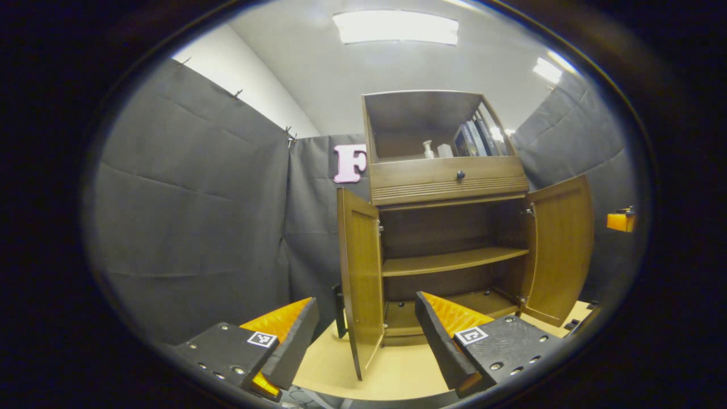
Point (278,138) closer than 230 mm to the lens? no
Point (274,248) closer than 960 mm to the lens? yes
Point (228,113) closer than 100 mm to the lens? no
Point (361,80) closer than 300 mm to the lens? no
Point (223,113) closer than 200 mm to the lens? no
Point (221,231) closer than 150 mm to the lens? no
